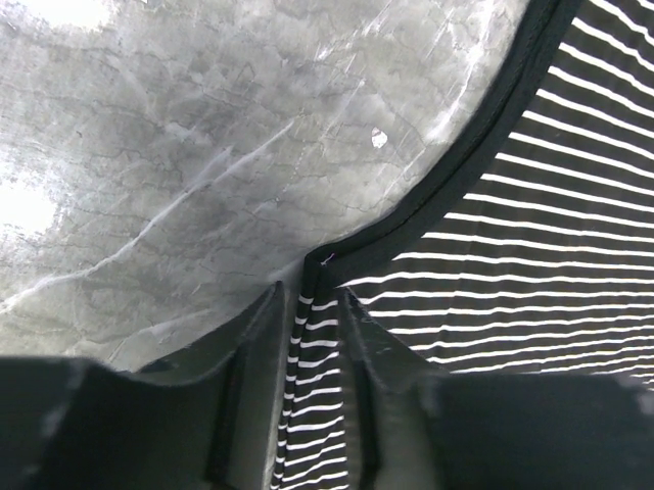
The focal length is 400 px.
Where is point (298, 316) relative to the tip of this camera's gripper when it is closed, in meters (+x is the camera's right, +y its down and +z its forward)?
(-0.005, 0.010, 0.012)

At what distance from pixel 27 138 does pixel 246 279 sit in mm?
76

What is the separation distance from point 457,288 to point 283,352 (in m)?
0.089

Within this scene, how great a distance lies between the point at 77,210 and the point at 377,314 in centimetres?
12.1

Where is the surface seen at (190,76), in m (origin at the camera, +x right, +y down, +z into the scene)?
(-0.039, -0.049, 0.114)

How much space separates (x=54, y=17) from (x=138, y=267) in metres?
0.070

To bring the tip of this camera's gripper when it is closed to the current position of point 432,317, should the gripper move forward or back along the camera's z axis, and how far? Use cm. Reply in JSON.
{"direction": "forward", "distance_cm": 4.5}

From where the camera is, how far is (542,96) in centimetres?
16.6

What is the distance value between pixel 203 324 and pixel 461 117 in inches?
4.98

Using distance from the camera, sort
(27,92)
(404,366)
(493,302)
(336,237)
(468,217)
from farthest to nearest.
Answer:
(493,302), (468,217), (336,237), (27,92), (404,366)

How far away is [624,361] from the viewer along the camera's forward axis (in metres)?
0.307

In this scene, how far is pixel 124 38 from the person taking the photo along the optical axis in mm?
104

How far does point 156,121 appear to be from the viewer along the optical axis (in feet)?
0.376

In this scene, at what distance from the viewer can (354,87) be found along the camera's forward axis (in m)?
0.135

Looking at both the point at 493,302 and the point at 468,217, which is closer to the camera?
the point at 468,217

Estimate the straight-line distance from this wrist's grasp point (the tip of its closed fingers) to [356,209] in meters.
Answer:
0.037

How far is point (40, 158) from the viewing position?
0.106m

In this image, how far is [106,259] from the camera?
0.404ft

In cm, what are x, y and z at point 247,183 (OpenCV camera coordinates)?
(-2.6, -2.1, 13.2)

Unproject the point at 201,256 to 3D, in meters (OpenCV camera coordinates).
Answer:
(-0.042, 0.003, 0.135)

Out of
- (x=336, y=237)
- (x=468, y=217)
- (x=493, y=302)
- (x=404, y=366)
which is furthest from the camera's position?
(x=493, y=302)

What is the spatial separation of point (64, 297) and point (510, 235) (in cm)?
18.6

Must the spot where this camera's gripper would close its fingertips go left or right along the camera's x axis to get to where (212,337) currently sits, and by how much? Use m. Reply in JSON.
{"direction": "left", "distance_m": 0.021}

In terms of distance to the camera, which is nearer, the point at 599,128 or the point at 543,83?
the point at 543,83

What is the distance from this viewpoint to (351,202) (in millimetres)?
151

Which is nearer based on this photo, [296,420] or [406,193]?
[406,193]

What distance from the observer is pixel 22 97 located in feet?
0.329
